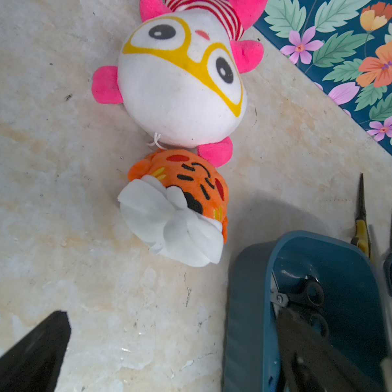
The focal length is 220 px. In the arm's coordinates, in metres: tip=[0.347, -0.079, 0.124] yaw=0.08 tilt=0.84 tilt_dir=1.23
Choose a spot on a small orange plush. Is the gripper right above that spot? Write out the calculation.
Small orange plush: at (179, 200)
Going straight down, the gripper lands at: (123, 293)
Offset right in the image: about 0.022 m
Offset up in the image: about 0.063 m
Image right, in the arm's axes = (cos(yaw), sin(yaw)) = (cos(0.08), sin(0.08)) = (0.997, 0.080)
Image up, in the arm's axes = (-sin(yaw), cos(yaw)) = (-0.080, 0.997)
Move = offset right * image right + offset up * image up = 0.022 * (0.997, 0.080) + 0.063 * (-0.080, 0.997) = (0.017, 0.065) m
New position = tip + move = (0.347, -0.079) + (0.017, 0.065) = (0.364, -0.014) m
Length of the move = sqrt(0.017^2 + 0.065^2) = 0.067 m
Lined up (within 0.02 m)? 0.067 >= 0.02, so no
